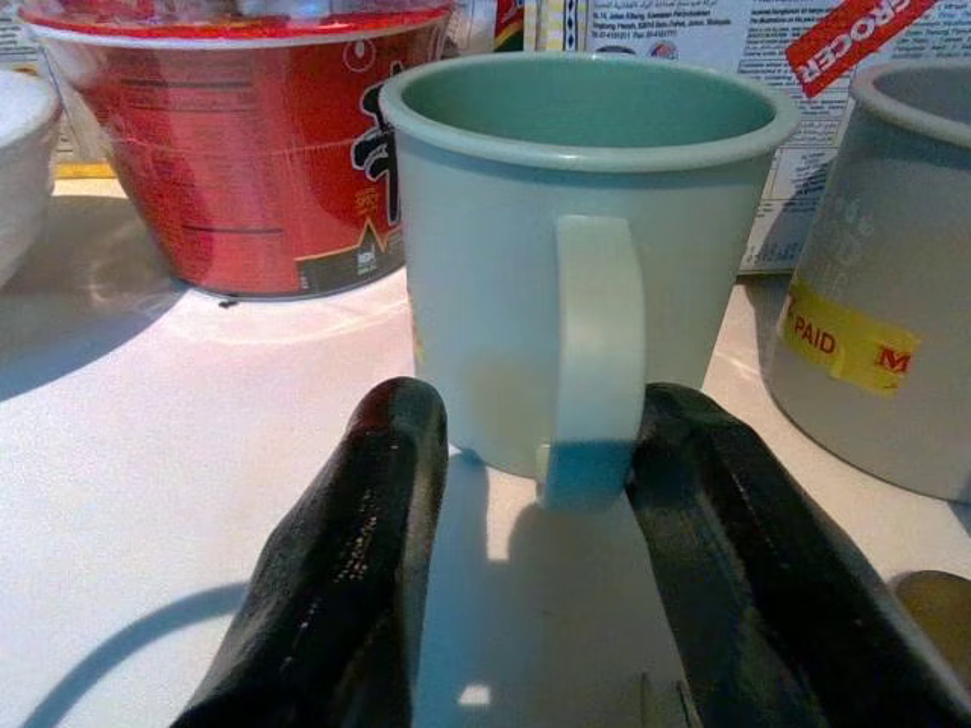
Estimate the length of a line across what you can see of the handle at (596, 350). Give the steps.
Physical span ≈ 4.5 cm
Edges: (583, 502), (608, 218)
Span in the image = √((608 - 583)² + (502 - 218)²) = 285 px
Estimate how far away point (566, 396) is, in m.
0.077
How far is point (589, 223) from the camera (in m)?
0.099
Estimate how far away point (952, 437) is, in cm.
12.7
